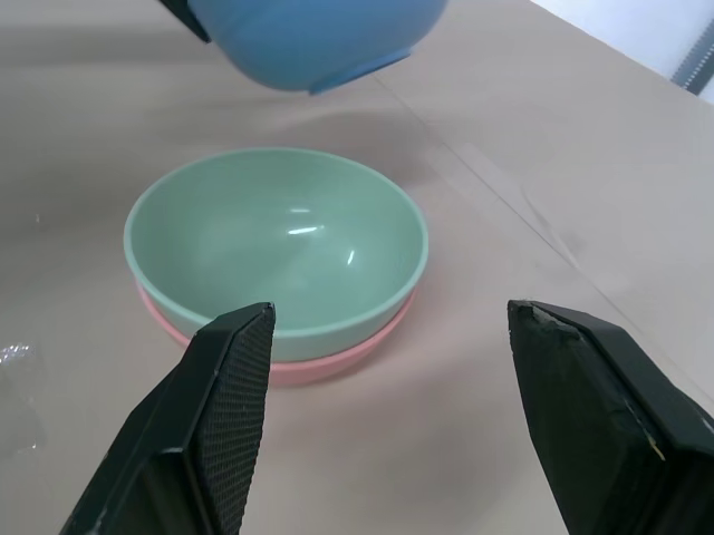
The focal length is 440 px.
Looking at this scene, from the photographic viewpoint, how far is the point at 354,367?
24.4cm

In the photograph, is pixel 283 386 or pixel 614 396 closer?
pixel 614 396

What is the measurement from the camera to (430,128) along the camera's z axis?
42.4 cm

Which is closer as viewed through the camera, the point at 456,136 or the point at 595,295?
the point at 595,295

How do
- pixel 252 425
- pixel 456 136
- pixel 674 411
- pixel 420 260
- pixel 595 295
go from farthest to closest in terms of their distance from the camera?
pixel 456 136
pixel 595 295
pixel 420 260
pixel 252 425
pixel 674 411

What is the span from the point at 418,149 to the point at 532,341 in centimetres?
33.5

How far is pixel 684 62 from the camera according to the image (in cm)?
78.6

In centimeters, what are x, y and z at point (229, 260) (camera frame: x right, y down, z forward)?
(-7.1, -0.4, 25.7)

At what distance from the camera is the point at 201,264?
247mm

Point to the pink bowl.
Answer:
(278, 366)

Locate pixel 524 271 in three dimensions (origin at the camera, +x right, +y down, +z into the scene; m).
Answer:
(0.127, 0.003, 0.320)

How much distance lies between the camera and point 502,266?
31.9cm

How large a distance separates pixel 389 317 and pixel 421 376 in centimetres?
6.2

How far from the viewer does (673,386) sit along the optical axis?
62 millimetres

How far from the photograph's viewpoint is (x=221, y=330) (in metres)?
0.079

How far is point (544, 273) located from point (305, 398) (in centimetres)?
20.1

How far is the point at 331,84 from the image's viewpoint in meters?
0.245

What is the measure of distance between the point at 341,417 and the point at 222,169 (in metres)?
0.152
